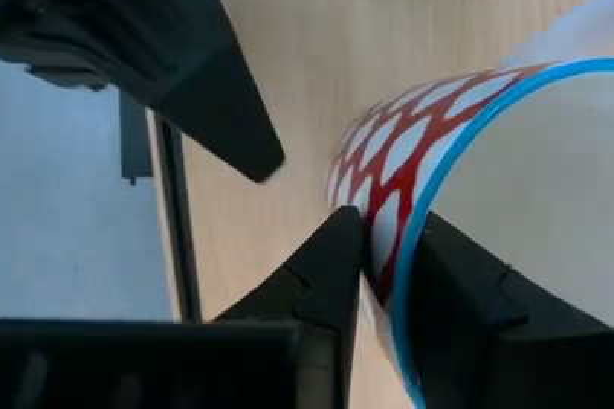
Are my fingertips within 3 inches of the red-and-white patterned mug? Yes or no?
Yes.
